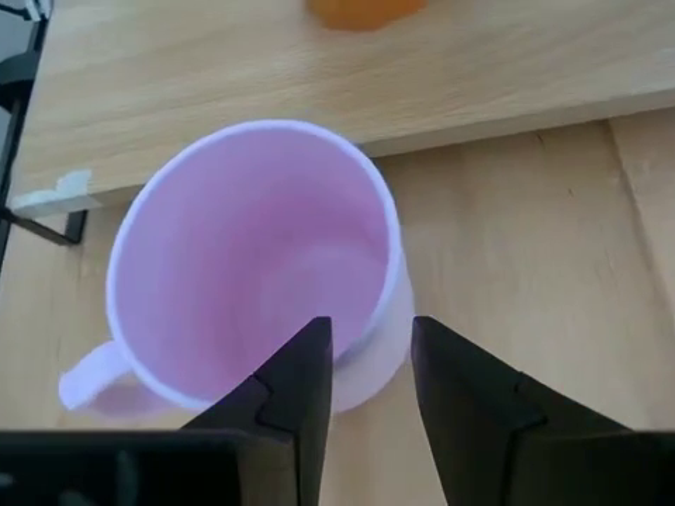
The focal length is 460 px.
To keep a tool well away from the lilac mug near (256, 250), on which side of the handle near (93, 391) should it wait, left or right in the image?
Left.
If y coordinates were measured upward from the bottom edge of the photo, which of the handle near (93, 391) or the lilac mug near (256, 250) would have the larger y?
The lilac mug.
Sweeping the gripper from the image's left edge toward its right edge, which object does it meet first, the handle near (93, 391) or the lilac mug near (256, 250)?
The handle.
